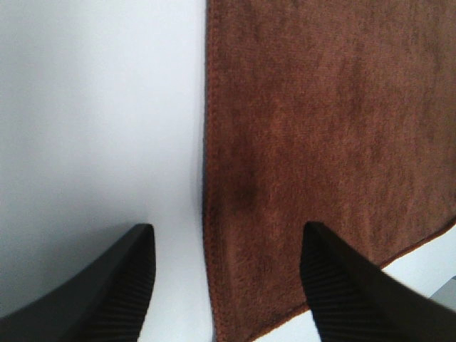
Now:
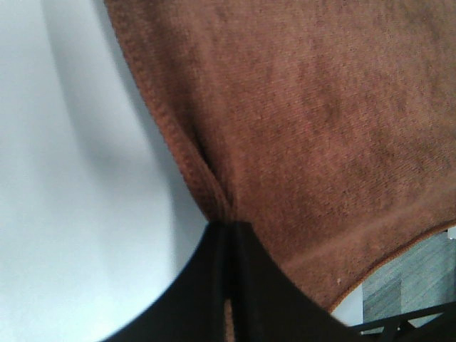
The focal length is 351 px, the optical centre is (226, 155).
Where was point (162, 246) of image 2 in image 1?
out of view
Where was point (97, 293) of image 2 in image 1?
out of view
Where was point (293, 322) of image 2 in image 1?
on the gripper
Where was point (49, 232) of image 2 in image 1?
out of view
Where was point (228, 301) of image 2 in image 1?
on the gripper
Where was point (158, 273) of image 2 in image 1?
out of view
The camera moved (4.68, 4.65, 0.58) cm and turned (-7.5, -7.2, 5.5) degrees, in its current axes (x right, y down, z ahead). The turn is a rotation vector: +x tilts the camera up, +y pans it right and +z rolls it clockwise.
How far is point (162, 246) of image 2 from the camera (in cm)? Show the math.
In image 1: out of view, so can't triangulate
Depth ≈ 15.7 cm
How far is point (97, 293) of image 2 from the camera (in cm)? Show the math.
In image 1: out of view, so can't triangulate
Depth ≈ 14.4 cm
